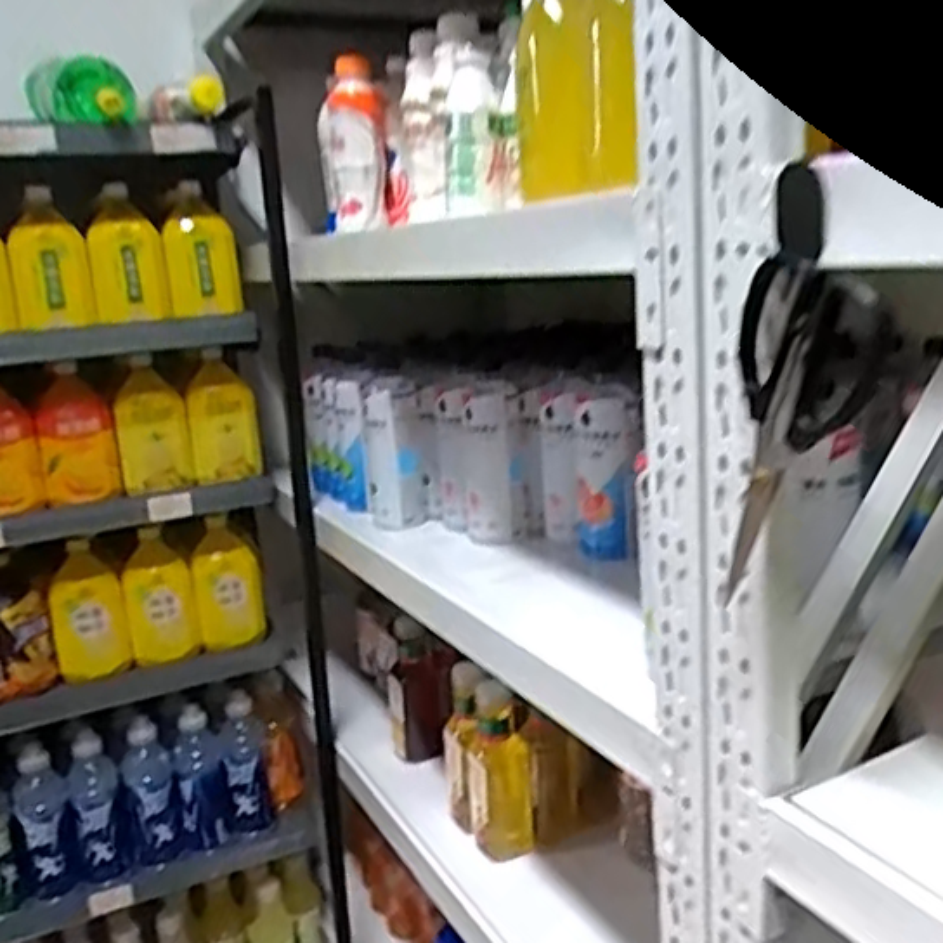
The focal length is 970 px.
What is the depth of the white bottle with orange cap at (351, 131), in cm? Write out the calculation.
Edges: (350, 52), (355, 231)
Real span: about 21.6 cm
Span in the image = sqrt((355 - 350)^2 + (231 - 52)^2) = 179 px
Depth = focal length * real span / span in the image = 970 * 21.6 / 179 = 117.1 cm
